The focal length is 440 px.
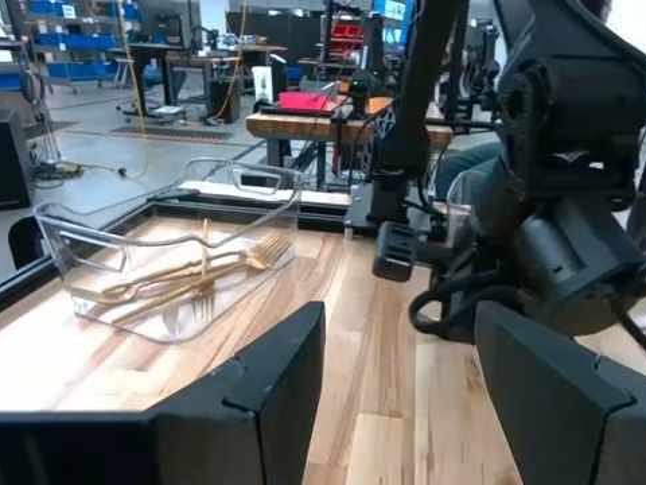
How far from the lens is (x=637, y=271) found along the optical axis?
221mm

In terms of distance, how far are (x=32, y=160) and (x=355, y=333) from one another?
13.518 ft

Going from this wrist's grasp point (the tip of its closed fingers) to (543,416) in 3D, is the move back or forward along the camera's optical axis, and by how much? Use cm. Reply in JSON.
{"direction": "back", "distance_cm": 3.6}

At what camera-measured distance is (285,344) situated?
0.263ft

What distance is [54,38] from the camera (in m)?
4.897

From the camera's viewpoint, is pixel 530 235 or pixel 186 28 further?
pixel 186 28

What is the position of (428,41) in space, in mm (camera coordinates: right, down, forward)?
(115, -219, 465)

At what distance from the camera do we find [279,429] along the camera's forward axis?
0.068 metres

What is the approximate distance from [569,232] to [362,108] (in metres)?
1.519

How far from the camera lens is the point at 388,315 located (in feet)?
1.502

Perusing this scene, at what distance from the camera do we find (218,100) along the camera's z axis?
5.331 meters

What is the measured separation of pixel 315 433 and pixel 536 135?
25.1cm

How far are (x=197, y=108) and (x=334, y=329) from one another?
5.512 m

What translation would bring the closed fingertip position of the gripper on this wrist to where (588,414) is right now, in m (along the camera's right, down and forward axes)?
(0.017, 0.005, -0.049)

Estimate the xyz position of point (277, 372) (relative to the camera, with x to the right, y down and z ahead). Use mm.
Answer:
(-7, 20, 69)

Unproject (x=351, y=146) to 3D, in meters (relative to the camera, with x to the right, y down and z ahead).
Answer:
(0.111, -0.360, 1.634)

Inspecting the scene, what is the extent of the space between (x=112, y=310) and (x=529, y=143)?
16.30 inches

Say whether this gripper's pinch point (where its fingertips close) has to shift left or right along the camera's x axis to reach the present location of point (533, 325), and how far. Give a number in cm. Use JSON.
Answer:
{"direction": "right", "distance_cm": 2.2}

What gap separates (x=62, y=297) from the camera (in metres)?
0.489

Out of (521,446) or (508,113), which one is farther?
(508,113)

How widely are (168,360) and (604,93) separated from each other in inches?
15.10

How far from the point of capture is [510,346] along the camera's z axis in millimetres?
83

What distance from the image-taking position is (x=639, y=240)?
53.0 centimetres

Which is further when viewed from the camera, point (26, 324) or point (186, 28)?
point (186, 28)

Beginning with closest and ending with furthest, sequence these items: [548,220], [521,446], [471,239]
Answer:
[521,446], [548,220], [471,239]

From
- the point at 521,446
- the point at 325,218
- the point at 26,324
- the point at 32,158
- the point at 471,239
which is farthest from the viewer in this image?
the point at 32,158

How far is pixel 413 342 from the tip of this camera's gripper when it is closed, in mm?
324
